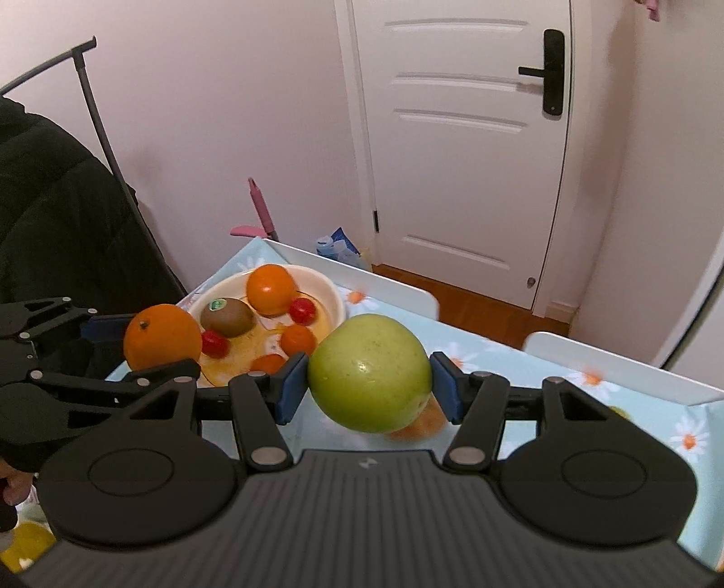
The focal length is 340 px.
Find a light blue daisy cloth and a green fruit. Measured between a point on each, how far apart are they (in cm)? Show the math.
Light blue daisy cloth: at (481, 354), depth ≈ 32.6 cm
Green fruit: at (368, 372), depth ≈ 11.5 cm
Difference in the image plane ≈ 12.6 cm
Depth difference = 32.6 − 11.5 = 21.1 cm
Distance = √(difference in the image plane² + depth difference²) = √(12.6² + 21.1²) = 24.6 cm
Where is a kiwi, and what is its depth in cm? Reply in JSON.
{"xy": [230, 317], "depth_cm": 36.0}
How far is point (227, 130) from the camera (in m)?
0.833
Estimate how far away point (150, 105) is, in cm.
61.1
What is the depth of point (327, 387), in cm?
11.9
